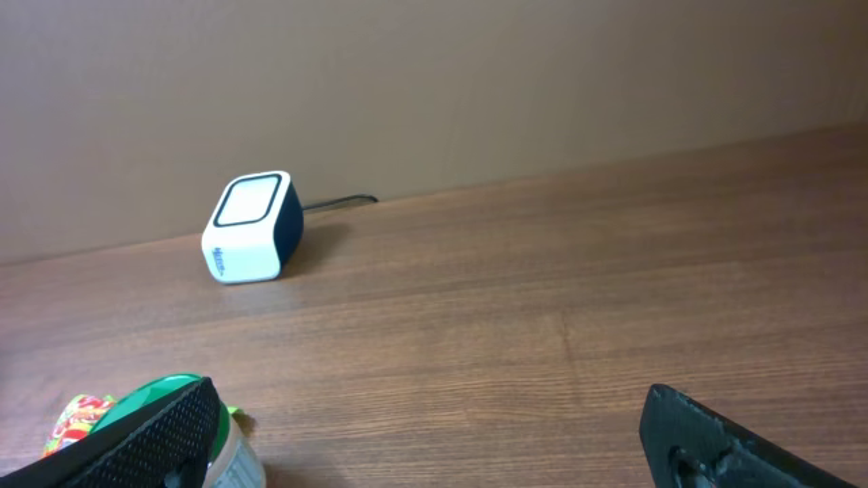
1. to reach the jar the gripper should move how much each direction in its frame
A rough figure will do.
10 centimetres left; 13 centimetres down; 9 centimetres forward
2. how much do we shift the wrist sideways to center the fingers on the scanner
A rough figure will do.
20 centimetres left
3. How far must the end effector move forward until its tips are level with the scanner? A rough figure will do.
37 centimetres
